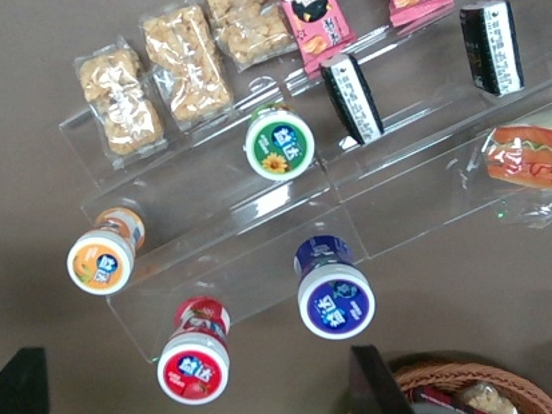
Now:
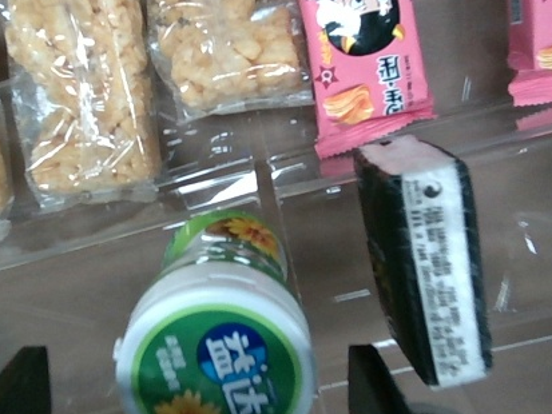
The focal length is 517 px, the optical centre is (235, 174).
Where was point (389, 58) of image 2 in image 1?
[327, 19]
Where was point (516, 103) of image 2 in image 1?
[394, 25]
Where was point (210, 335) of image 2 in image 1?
[274, 131]
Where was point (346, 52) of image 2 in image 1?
[307, 21]
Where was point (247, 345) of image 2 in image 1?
[288, 132]
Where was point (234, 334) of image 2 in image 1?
[282, 129]
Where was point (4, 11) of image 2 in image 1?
[143, 39]
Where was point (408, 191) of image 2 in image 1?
[334, 72]
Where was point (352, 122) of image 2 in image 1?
[318, 52]
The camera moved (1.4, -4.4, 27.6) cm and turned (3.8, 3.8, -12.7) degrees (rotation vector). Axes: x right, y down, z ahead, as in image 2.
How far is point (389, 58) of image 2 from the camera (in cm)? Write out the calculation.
In image 1: (327, 19)
Lens distortion: small
Without the rotation = (327, 19) rotated by (-3.8, -3.8, 12.7) degrees = (318, 76)
Disparity in x = 318 - 389 = -71 px
Pixels from centre = 318 - 235 = 83 px
Depth = (focal length · move right - pixels from centre · move ahead) / disparity = (517 · 1.4 - 83 · 27.6) / (-71) = (723.8 - 2290.8) / (-71) = -1567 / (-71) = 22.1 cm
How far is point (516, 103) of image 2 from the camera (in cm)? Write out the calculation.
In image 1: (394, 25)
Lens distortion: small
Without the rotation = (394, 25) rotated by (-3.8, -3.8, 12.7) degrees = (379, 97)
Disparity in x = 379 - 516 = -137 px
Pixels from centre = 379 - 235 = 144 px
Depth = (focal length · move right - pixels from centre · move ahead) / disparity = (517 · 1.4 - 144 · 27.6) / (-137) = (723.8 - 3974.4) / (-137) = -3250.6 / (-137) = 23.7 cm
